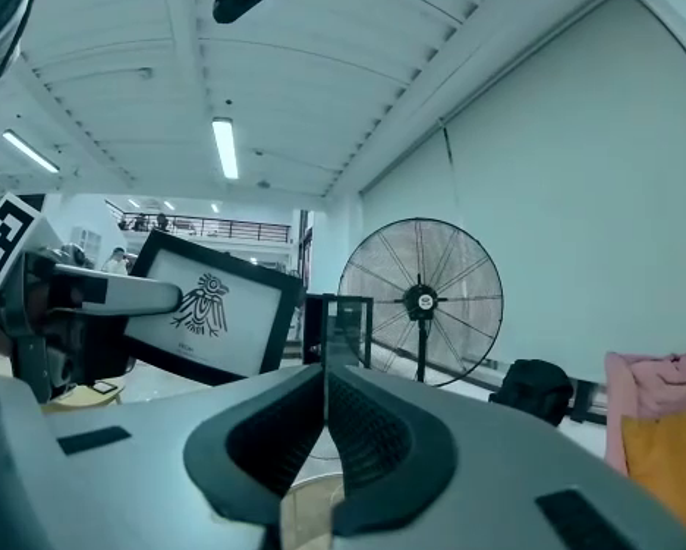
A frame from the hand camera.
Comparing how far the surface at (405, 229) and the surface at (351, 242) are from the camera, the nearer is the surface at (405, 229).
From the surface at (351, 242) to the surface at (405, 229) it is 218 cm.
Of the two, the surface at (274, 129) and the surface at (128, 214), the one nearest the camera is the surface at (274, 129).
